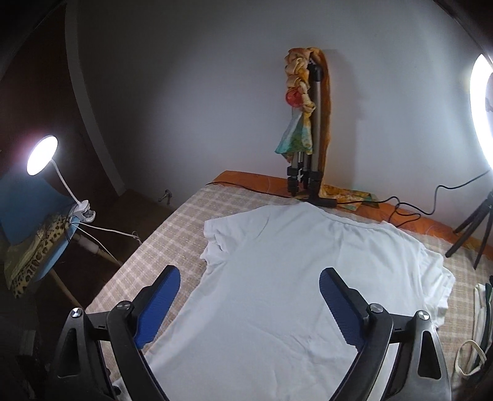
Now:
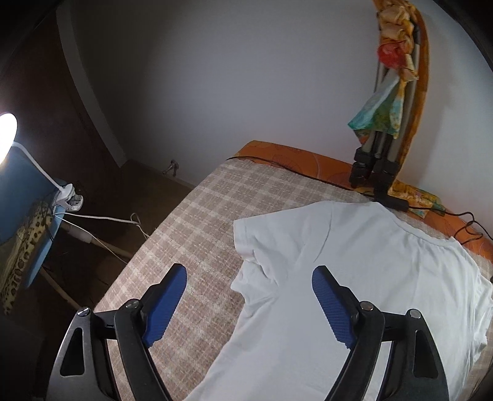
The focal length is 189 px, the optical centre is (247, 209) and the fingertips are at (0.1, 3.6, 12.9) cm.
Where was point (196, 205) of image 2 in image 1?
[182, 215]
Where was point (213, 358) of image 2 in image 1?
[184, 302]
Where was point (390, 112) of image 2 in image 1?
[301, 136]
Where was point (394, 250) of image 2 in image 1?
[319, 232]
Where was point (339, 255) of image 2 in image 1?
[273, 236]
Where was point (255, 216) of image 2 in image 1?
[219, 218]
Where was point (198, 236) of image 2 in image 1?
[183, 232]
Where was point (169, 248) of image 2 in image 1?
[162, 241]
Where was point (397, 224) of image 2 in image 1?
[324, 215]
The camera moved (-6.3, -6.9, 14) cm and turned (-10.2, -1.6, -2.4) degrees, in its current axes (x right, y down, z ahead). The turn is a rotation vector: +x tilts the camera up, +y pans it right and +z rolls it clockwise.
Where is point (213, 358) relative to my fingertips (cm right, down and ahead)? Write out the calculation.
In image 1: (184, 302)
Lens distortion: too large to triangulate
Depth ≈ 16.4 cm
Right of the camera ≈ -3.8 cm
Down from the camera ≈ 17.0 cm
From the fingertips = (right, down, depth) − fingertips = (-3.8, 17.0, 16.4) − (0.1, 3.6, 12.9) = (-3.9, 13.4, 3.5) cm
Is that point where the fingertips would close? no
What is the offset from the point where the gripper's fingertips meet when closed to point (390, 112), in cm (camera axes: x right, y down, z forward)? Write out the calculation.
In image 1: (301, 136)
Lens distortion: too large to triangulate
Depth ≈ 16.7 cm
Right of the camera ≈ 18.5 cm
Down from the camera ≈ -12.7 cm
From the fingertips = (right, down, depth) − fingertips = (18.5, -12.7, 16.7) − (0.1, 3.6, 12.9) = (18.4, -16.3, 3.8) cm
Is that point where the fingertips would close? no
